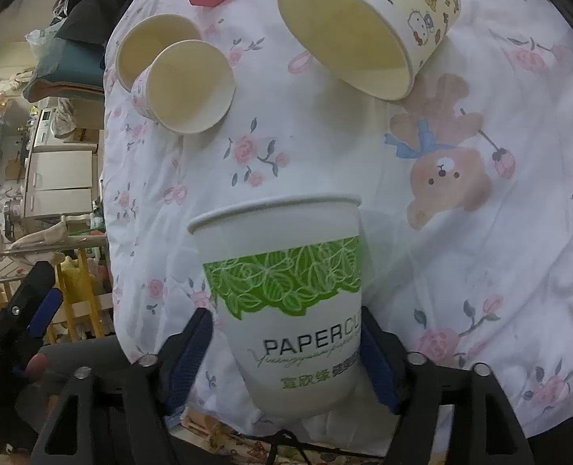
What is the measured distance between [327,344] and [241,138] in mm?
143

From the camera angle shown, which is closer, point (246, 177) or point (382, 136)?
point (382, 136)

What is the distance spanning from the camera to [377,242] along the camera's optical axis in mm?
109

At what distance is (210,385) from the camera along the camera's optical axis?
6.75 inches

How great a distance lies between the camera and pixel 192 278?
0.601ft

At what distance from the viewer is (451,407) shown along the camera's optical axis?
0.075m

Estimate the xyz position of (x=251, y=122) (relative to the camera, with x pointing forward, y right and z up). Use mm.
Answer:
(157, -24, 77)

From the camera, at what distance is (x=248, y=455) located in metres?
0.239

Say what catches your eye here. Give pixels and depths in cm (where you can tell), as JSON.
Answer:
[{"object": "cartoon-print cup", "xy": [371, 35]}, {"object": "green-leaf paper cup", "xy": [288, 298], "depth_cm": 7.2}, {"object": "floral bed sheet", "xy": [491, 230], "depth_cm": 7.6}]

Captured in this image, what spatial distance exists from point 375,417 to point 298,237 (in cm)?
11.0

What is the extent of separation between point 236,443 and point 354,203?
38.8 centimetres

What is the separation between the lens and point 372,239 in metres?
0.111

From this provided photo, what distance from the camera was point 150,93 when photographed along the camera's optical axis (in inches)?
4.62

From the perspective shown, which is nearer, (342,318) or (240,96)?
(342,318)

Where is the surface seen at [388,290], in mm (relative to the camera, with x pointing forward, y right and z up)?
(102, 46, -26)

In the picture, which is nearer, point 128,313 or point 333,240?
point 333,240

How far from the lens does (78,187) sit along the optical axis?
1.784 m

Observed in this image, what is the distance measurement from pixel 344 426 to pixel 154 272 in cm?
21.0
